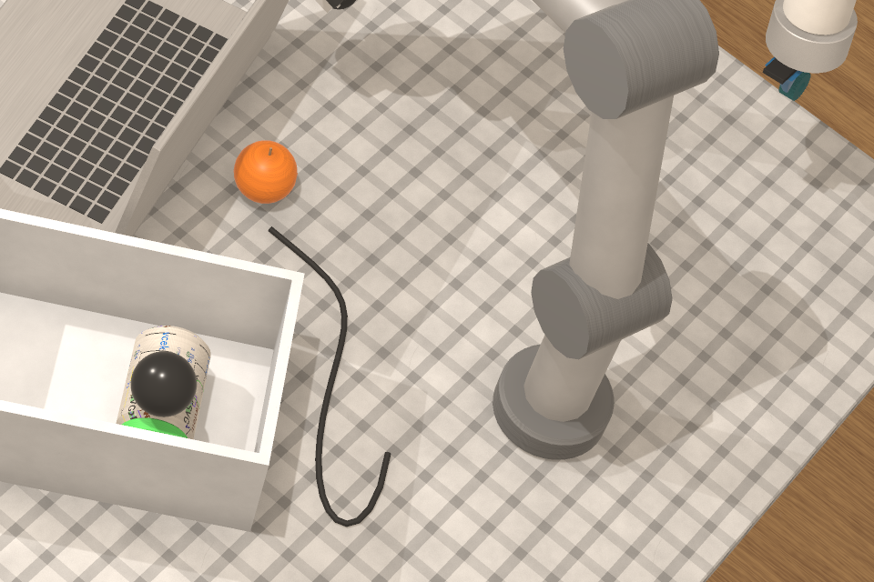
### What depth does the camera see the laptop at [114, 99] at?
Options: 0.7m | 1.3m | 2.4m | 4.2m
2.4m

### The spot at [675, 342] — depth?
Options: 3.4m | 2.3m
2.3m

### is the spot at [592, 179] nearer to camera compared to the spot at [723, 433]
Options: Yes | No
Yes

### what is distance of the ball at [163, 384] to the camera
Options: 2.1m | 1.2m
2.1m

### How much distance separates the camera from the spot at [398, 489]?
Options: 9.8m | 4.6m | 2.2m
2.2m

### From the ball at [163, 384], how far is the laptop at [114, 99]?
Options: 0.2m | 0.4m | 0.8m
0.4m

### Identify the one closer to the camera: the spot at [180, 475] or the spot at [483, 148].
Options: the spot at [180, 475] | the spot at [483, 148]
the spot at [180, 475]

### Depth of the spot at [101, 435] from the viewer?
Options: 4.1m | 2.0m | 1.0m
2.0m

